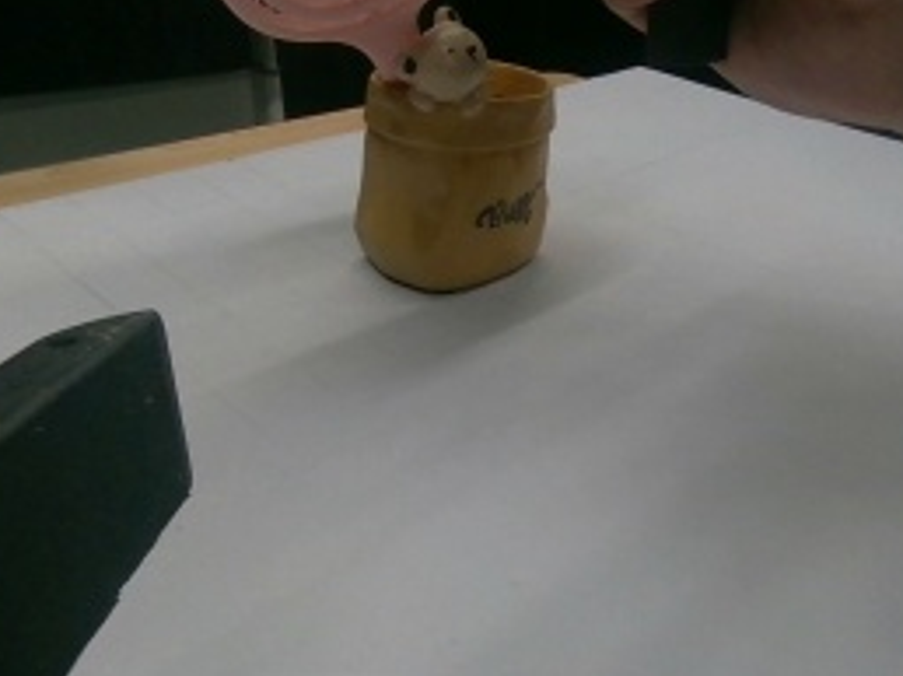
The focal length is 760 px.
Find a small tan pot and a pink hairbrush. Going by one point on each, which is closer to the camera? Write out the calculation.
Small tan pot: pixel (453, 201), depth ≈ 29.6 cm
Pink hairbrush: pixel (348, 5), depth ≈ 24.8 cm
Compare the depths: 24.8 < 29.6
Closer: pink hairbrush
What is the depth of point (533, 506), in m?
0.221
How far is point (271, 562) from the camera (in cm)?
19.6
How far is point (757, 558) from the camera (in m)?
0.211
